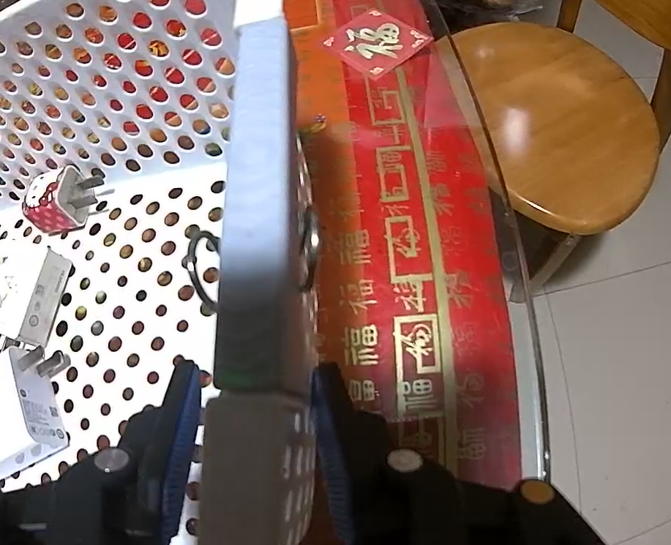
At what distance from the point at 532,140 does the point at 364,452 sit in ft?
2.062

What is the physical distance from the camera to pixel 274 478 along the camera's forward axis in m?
0.065

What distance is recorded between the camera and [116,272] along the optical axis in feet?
0.677

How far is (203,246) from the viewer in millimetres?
204

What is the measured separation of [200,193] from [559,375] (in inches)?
33.95

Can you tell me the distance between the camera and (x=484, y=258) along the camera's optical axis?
196mm

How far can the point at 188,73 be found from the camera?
0.167 m

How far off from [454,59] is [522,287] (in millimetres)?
142

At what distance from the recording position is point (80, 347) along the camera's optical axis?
0.200 m

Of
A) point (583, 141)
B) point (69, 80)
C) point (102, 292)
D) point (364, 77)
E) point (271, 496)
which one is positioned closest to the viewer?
point (271, 496)

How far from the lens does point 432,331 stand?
18.7 centimetres

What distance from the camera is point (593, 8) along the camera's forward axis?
3.813ft

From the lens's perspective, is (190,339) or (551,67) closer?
(190,339)

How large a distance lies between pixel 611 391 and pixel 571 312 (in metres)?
0.197

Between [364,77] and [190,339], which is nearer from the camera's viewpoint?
[190,339]

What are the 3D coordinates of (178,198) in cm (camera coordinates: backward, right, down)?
(-21.5, -7.9, -3.8)

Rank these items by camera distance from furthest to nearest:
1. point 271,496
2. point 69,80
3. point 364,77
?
1. point 364,77
2. point 69,80
3. point 271,496

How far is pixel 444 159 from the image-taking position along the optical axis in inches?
8.55

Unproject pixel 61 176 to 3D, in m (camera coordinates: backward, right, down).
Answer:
(-0.201, -0.142, -0.051)

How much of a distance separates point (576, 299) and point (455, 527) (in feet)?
3.173

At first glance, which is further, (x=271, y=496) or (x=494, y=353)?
(x=494, y=353)

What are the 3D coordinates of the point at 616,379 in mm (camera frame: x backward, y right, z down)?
(-810, 613, 225)

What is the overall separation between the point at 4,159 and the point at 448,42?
275mm
